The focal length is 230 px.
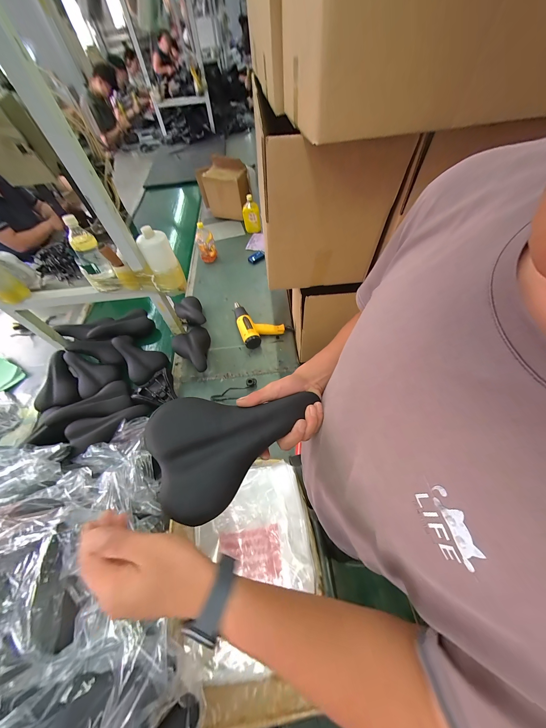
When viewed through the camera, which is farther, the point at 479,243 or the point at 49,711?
the point at 49,711

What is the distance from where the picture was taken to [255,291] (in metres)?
1.268

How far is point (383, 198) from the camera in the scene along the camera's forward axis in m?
0.541

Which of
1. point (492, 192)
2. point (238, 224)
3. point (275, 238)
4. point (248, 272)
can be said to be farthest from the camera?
point (238, 224)

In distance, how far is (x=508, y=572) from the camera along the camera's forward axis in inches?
5.35

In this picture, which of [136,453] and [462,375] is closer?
[462,375]

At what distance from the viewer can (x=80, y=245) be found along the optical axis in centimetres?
72.9

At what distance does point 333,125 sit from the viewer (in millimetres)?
356

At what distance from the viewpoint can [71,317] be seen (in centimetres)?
124.2

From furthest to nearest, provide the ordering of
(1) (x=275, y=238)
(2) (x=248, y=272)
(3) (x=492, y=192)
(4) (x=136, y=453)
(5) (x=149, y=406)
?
(2) (x=248, y=272)
(5) (x=149, y=406)
(4) (x=136, y=453)
(1) (x=275, y=238)
(3) (x=492, y=192)

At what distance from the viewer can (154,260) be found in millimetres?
820

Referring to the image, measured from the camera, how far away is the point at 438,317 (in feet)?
0.626

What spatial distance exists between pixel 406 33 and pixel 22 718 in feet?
3.292

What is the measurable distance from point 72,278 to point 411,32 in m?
1.865

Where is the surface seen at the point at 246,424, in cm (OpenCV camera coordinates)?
(-3.8, 8.6, 33.0)

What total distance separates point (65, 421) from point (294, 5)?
1226 mm

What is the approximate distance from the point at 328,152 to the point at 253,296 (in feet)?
2.654

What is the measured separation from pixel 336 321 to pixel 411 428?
622 mm

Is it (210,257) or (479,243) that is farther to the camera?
(210,257)

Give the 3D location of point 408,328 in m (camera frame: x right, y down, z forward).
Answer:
(0.128, -0.033, 0.219)

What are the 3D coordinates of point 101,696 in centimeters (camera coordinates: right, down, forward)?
(-24.0, 46.7, 32.7)

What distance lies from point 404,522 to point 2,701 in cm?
58.4

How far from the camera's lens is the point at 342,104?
1.101ft
